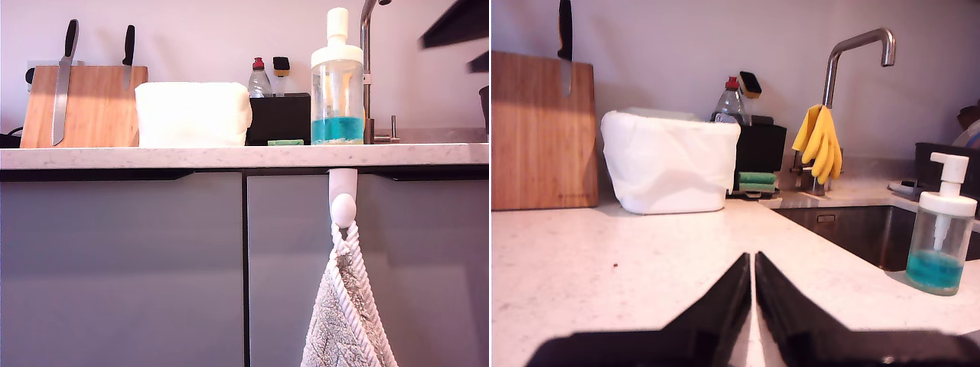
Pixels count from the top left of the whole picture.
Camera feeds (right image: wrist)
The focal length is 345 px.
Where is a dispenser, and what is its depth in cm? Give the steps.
Location: (942, 225)
Edges: (930, 293), (957, 155)
Size in the image = sqrt((957 - 930)^2 + (293 - 155)^2) = 141 px
Physical size ≈ 16.6 cm
Distance = focal length * physical size / size in the image = 345 * 16.6 / 141 = 40.6 cm
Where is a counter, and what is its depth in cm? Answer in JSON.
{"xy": [607, 261], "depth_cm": 42.9}
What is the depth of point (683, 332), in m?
0.058
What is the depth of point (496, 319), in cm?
29.3
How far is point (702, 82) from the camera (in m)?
0.876
